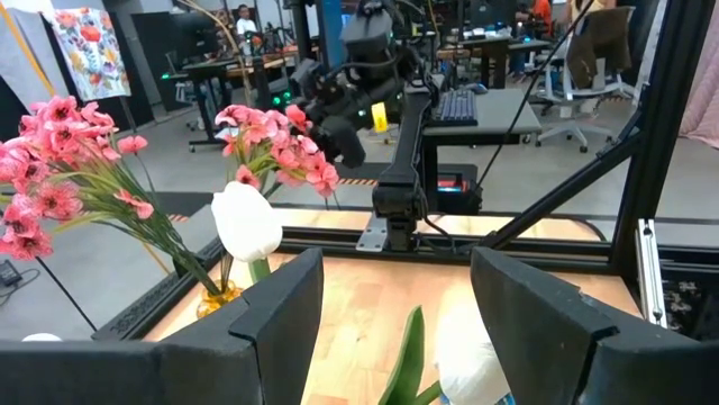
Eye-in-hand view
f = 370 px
Is the spot at pixel 99,299 less than 500 centimetres from the camera? Write 1 for yes and 0 for no.
Answer:
1
In this picture, how far from the camera is the spot at pixel 565,254? A rough figure will do. Say it as you would aloud.
Answer:
sixty-five centimetres
Could you estimate how far the spot at pixel 655,56 is from the camera? A rough figure will do. Say it as you would aloud.
Answer:
forty-seven centimetres
Would you say the spot at pixel 196,261 or the spot at pixel 507,354 is farther from the camera?
Answer:
the spot at pixel 196,261
